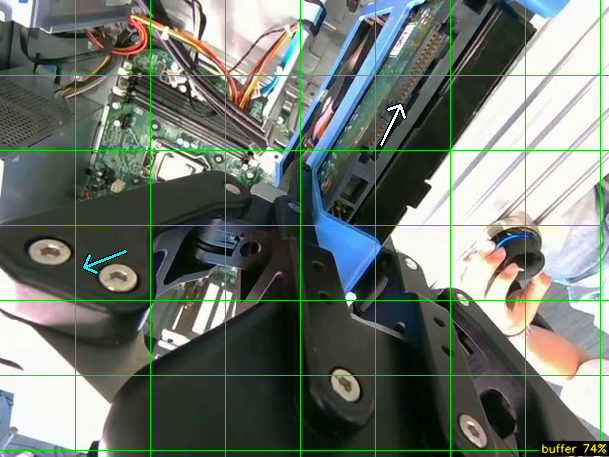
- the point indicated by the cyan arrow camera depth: 6.7 centimetres
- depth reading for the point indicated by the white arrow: 11.7 centimetres
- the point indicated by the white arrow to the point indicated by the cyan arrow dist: 9.6 centimetres
